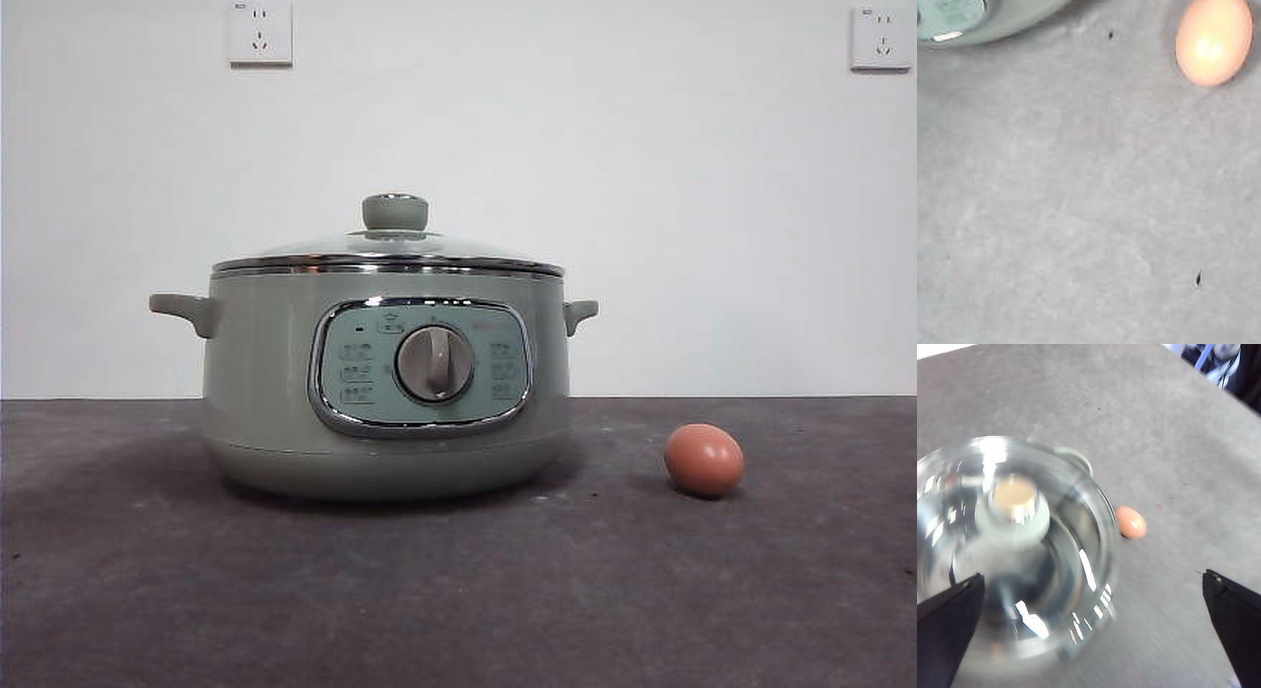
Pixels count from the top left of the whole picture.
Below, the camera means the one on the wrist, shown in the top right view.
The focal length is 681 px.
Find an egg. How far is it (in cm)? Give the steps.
Location: (1214, 37)
Edge pixels: (1175, 38), (1252, 38)
Size in the image = 1252 − 1175 = 77 px
Actual size ≈ 4.4 cm
Distance from the camera = focal length × actual size / size in the image = 681 × 4.4 / 77 = 38.9 cm
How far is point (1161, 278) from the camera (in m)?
0.383
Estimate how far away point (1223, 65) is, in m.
0.387
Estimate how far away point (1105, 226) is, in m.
0.398
